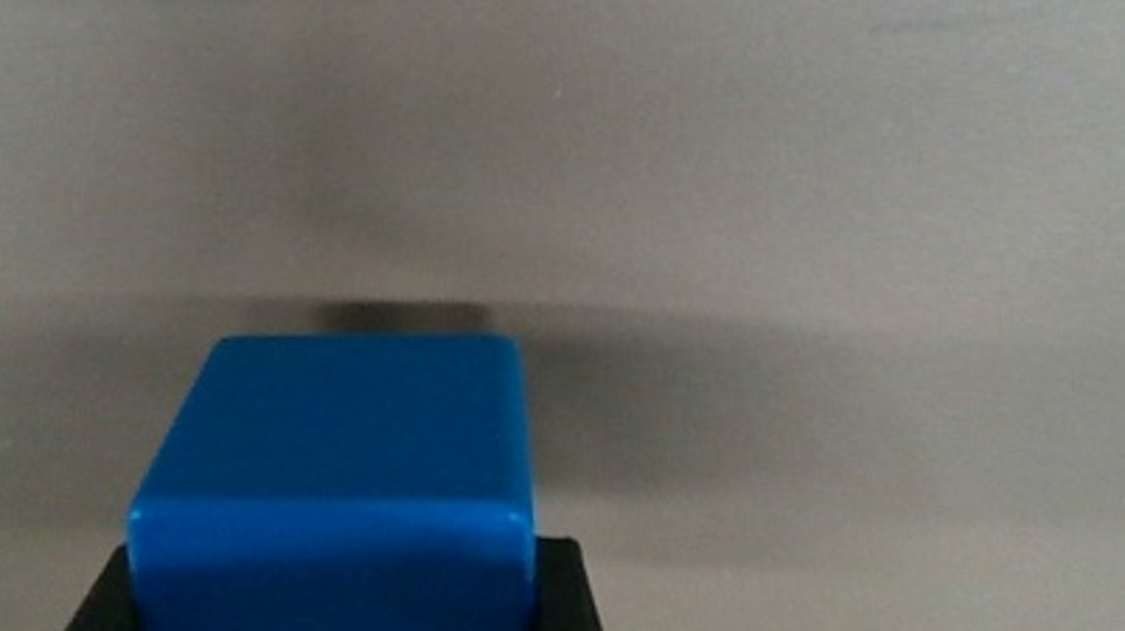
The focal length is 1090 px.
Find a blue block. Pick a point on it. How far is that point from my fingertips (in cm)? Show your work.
Where the fingertips would meet: pixel (345, 590), depth ≈ 16.4 cm
Blue block: pixel (332, 520), depth ≈ 12.9 cm
Forward = object depth - fingertip depth = 12.9 - 16.4 = -3.5 cm
Right of the fingertips ≈ 0.1 cm
Down from the fingertips ≈ -2.1 cm
Distance = sqrt(forward^2 + right^2 + down^2) = sqrt((-3.5)^2 + 0.1^2 + (-2.1)^2) = 4.1 cm
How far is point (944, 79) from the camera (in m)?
0.162
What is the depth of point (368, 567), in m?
0.130
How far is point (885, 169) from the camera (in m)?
0.169
